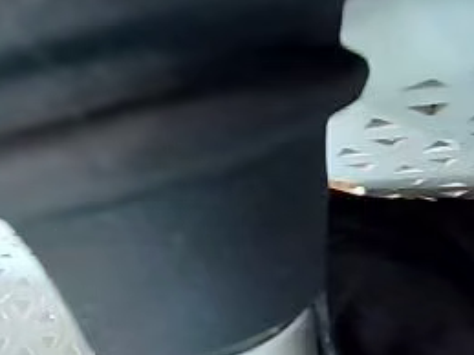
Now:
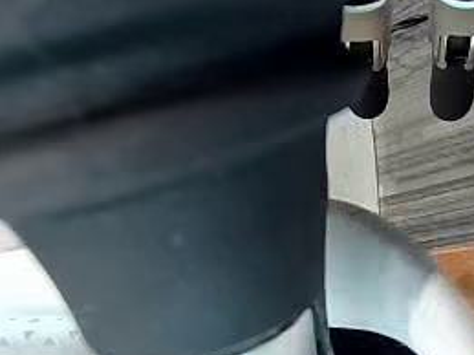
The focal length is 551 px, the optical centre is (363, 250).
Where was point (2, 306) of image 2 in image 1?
hidden
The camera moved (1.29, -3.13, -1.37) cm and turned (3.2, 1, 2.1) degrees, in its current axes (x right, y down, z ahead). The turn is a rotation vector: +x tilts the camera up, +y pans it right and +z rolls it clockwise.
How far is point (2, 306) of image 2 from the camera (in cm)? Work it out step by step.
Same point in image 1: hidden, so can't triangulate
Estimated depth: about 20.1 cm
